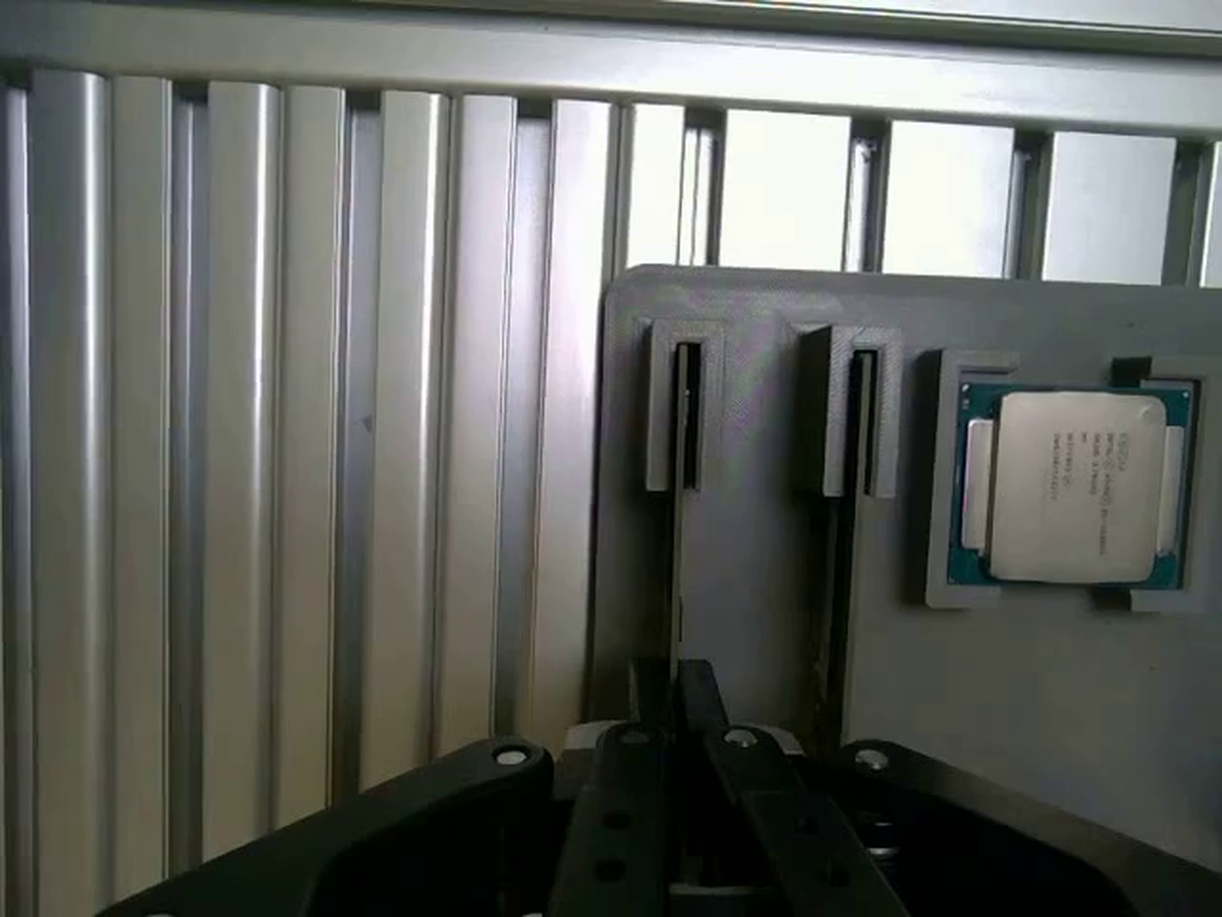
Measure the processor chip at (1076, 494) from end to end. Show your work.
Real size ≈ 4.2 cm
Edges: (1070, 582), (1084, 392)
Size in pixels = √((1084 − 1070)² + (582 − 392)²) = 191 px
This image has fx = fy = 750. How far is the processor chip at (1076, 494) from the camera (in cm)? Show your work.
Distance = focal length × real size / size in pixels = 750 × 4.2 / 191 = 16.5 cm
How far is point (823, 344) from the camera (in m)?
0.15
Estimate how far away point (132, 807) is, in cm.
18.4
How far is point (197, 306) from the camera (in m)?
0.18
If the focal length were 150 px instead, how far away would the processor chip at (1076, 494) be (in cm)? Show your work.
Distance = focal length × real size / size in pixels = 150 × 4.2 / 191 = 3.3 cm
